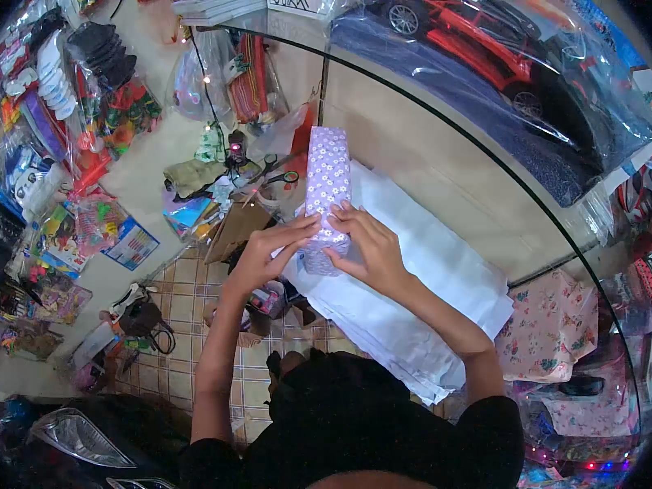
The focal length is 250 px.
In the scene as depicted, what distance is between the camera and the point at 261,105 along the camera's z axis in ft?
1.731

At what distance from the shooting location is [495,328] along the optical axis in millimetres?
461

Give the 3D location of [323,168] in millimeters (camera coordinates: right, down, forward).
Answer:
(-3, -118, 376)

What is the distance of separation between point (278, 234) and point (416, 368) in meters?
0.374

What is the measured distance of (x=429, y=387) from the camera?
423mm

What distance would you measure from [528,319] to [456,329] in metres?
0.214

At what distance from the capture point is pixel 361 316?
0.470 m

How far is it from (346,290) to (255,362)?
1.110 meters

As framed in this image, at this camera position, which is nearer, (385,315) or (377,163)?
(385,315)

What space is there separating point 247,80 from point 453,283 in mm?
686

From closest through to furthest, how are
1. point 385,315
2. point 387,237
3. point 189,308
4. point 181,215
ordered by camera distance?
1. point 387,237
2. point 385,315
3. point 181,215
4. point 189,308

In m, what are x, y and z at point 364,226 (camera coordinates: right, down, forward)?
(0.049, -0.023, 0.315)

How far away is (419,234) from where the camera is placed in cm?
53.8

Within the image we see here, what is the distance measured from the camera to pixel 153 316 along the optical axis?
126.5cm

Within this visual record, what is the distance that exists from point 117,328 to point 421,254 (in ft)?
5.732

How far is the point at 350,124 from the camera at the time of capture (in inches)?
21.80

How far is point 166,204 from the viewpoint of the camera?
3.182 feet

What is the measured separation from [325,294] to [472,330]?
0.291 meters

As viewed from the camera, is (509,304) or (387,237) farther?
(509,304)

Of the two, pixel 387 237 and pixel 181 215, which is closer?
pixel 387 237

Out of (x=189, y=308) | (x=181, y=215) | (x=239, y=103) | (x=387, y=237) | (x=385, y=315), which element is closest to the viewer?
(x=387, y=237)

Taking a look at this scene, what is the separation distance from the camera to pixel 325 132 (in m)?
0.405

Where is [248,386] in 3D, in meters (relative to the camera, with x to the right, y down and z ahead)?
(-0.457, 0.849, 1.271)
